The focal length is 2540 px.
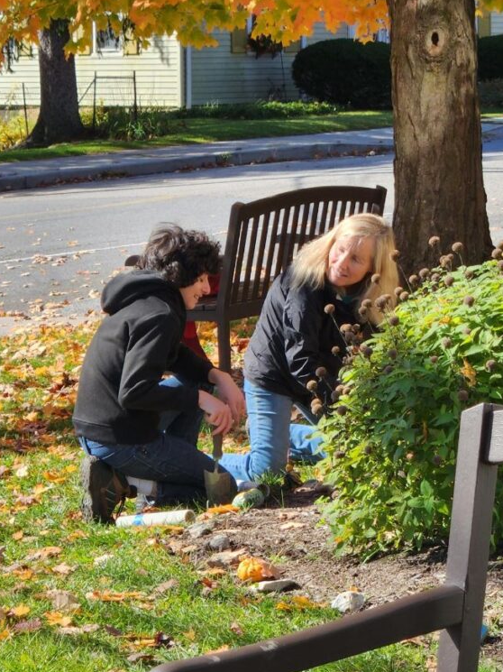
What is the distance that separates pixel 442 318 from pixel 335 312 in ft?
8.88

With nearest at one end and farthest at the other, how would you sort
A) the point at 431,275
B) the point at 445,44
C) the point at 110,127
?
the point at 431,275
the point at 445,44
the point at 110,127

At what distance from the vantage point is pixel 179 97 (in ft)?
214

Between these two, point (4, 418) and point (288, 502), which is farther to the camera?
point (4, 418)

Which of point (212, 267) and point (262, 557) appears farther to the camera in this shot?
point (212, 267)

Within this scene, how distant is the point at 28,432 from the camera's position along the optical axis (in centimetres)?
1405

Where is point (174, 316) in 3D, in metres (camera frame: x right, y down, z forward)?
(-0.32, -0.08, 10.51)

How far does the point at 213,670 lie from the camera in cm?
402

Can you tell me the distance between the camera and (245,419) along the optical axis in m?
14.3

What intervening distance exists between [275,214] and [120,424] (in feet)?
11.7

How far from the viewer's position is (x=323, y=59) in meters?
64.4

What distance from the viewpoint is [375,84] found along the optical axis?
6352cm

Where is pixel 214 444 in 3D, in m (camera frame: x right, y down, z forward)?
(-0.18, 0.52, 12.23)

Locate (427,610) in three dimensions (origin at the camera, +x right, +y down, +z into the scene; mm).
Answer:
(321, 499, 4625)

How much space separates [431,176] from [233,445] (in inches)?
90.1

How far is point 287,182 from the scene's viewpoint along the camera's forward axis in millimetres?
35279

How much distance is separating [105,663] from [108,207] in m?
25.5

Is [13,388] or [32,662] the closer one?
[32,662]

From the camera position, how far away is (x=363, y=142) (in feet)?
154

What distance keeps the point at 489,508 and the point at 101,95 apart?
63.2m

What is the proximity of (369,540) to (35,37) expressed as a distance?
451 inches

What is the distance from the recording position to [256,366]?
1162 cm

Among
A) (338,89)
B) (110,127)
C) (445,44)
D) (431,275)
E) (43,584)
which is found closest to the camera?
(43,584)
